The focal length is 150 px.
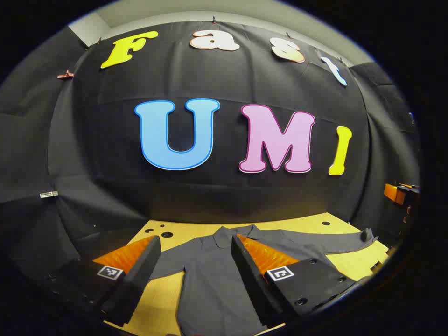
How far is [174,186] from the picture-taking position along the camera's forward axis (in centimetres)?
59.4

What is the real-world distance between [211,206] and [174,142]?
0.360m

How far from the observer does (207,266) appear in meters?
0.370

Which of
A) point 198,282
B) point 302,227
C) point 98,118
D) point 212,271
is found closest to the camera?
point 198,282

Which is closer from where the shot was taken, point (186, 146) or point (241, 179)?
point (186, 146)

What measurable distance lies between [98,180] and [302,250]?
3.121 ft

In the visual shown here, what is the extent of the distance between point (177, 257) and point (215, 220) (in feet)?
1.013

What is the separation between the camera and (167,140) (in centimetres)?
51.9

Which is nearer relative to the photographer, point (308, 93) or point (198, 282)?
point (198, 282)

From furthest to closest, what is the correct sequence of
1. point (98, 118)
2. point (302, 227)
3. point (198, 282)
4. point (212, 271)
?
1. point (302, 227)
2. point (98, 118)
3. point (212, 271)
4. point (198, 282)

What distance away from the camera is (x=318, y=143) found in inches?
23.92

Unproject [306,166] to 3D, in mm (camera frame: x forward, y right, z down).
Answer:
(627, 387, -11)

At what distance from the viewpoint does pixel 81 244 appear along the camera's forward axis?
1.224ft

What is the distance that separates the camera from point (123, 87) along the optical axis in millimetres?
431

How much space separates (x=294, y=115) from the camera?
0.558 m

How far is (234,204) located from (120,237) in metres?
0.655

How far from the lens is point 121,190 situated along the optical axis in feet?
1.872

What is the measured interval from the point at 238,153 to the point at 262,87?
0.332 metres

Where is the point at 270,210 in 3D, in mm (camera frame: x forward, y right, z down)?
(689, 238, 231)

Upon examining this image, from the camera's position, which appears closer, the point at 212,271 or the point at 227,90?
the point at 212,271

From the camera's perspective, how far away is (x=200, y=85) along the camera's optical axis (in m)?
0.486

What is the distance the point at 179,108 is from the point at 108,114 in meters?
0.318

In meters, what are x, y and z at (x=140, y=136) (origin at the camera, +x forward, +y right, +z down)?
(0.502, -0.317, -0.143)
